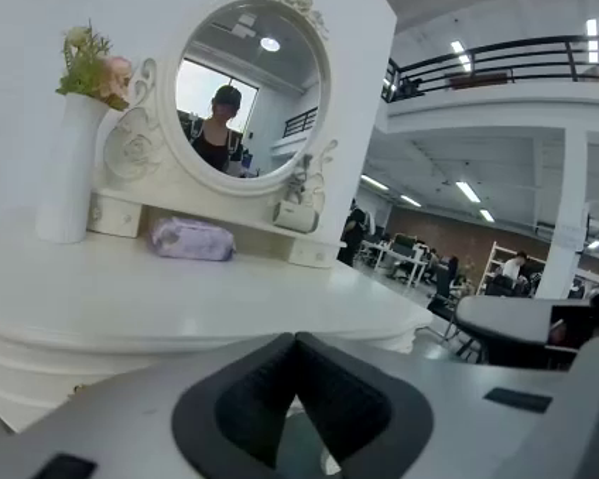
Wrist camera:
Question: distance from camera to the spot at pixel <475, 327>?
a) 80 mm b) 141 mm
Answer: b

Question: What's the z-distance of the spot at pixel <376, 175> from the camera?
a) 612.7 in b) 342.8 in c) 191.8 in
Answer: c

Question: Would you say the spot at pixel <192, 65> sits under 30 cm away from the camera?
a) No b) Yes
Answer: a

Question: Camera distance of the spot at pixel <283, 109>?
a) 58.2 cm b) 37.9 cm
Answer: a

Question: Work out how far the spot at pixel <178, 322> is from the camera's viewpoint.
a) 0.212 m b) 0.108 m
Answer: a

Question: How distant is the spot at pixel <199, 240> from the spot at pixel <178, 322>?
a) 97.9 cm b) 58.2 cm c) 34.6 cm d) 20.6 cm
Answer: d

